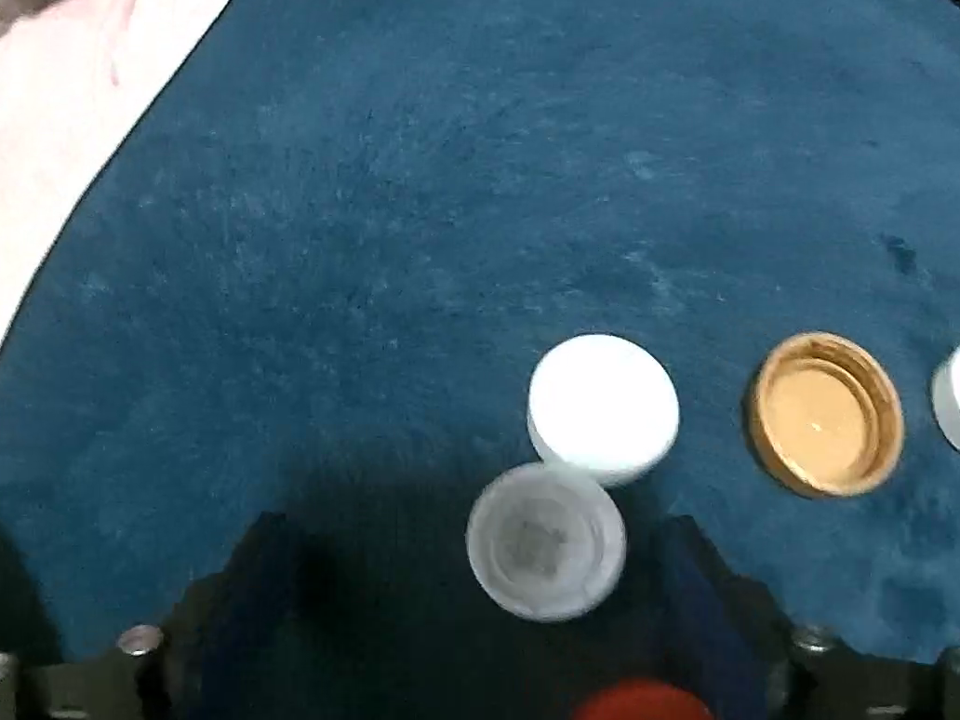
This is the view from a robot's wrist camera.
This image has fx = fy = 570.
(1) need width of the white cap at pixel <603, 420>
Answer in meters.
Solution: 0.03
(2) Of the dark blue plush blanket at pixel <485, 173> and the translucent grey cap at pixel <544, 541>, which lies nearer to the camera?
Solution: translucent grey cap
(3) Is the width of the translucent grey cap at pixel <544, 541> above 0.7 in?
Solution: Yes.
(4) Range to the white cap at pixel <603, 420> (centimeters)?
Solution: 11
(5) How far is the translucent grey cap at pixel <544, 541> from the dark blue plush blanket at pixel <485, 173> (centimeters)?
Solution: 11
